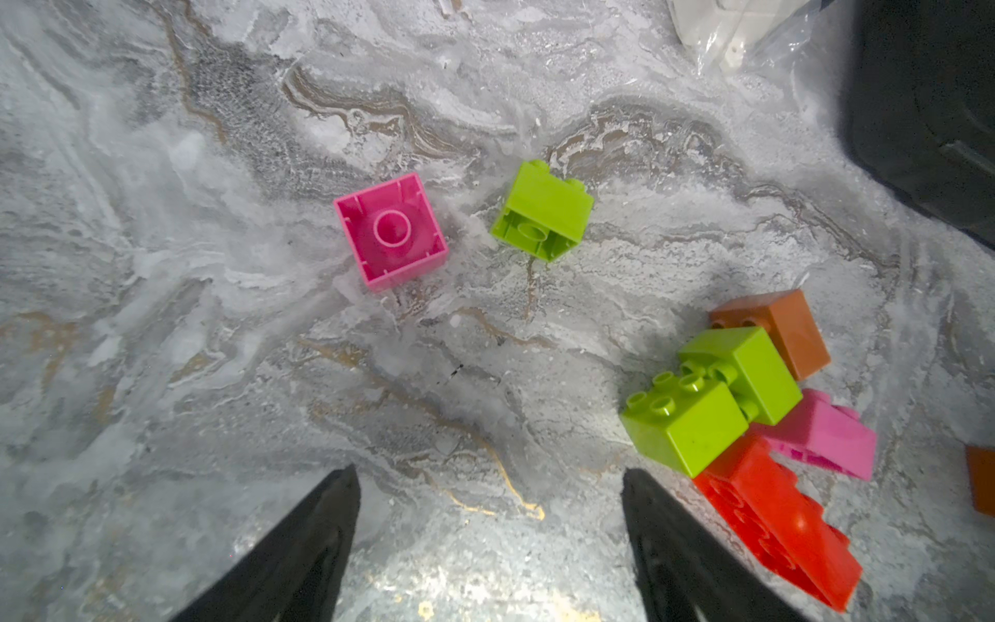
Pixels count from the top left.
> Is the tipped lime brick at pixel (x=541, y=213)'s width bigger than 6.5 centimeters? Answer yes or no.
no
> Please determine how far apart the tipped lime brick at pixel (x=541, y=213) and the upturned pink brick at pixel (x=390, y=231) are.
5.7 centimeters
